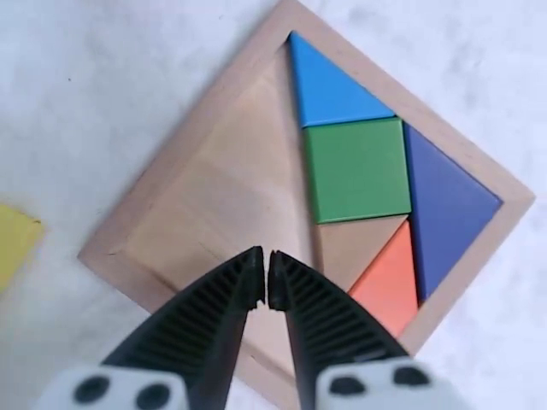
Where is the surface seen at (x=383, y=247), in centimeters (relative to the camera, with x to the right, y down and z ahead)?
(3.7, 1.5, 14.1)

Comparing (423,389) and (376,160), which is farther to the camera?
(376,160)

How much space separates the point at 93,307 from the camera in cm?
14.4

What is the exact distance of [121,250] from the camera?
0.14 metres

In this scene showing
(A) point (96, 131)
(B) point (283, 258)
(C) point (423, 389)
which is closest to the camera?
(C) point (423, 389)

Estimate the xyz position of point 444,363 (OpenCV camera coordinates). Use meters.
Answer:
(0.064, 0.062, 0.153)

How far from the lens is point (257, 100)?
0.14 metres

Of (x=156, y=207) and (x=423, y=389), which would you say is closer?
(x=423, y=389)

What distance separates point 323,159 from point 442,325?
0.08m

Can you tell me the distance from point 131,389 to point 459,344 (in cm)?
12.9

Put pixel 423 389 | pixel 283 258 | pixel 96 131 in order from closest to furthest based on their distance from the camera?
pixel 423 389 → pixel 283 258 → pixel 96 131

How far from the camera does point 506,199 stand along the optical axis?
0.14 metres

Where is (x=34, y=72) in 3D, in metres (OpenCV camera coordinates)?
(-0.090, -0.049, 0.140)

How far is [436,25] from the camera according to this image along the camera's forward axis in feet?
0.49

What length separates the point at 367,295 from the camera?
14.1cm

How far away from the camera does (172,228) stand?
143 mm

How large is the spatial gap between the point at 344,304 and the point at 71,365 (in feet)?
0.36

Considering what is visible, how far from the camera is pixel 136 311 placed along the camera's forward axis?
0.477 feet

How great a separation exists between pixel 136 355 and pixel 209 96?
0.305ft

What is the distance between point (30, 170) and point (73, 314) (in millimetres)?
56

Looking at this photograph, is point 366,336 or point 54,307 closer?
point 366,336

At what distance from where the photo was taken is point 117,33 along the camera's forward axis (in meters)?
0.14

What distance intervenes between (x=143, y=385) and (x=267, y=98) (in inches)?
4.11
